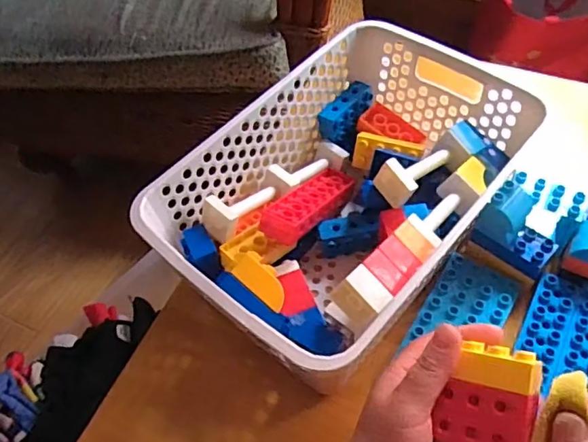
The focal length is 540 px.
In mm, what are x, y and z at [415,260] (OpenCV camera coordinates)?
(88, 28, 392)

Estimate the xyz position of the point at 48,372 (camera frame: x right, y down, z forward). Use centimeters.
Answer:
(-30.2, 18.7, 66.8)

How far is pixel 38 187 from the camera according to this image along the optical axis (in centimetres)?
116.4

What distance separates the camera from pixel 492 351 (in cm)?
33.3

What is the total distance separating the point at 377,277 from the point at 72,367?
0.446 meters

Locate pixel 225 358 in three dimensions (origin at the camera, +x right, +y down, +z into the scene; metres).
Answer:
(-0.058, 0.116, 0.457)

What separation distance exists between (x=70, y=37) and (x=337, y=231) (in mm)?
617

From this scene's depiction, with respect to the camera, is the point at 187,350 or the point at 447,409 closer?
the point at 447,409

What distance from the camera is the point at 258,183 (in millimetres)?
508

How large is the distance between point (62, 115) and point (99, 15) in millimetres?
334

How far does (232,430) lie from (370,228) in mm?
204

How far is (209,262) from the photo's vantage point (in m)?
0.440

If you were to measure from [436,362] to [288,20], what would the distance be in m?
0.624

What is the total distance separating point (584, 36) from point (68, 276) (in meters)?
1.122

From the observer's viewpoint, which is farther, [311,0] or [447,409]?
[311,0]

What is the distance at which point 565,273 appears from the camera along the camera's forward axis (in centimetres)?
46.2

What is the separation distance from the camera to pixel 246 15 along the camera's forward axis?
845 mm

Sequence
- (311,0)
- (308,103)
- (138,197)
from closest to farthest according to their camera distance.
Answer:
(138,197) → (308,103) → (311,0)

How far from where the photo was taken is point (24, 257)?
110.2 cm

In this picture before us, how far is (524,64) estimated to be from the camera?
114.0cm

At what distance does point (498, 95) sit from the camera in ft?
1.559

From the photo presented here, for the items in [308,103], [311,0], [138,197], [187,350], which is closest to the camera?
[138,197]

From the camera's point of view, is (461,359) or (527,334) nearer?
(461,359)
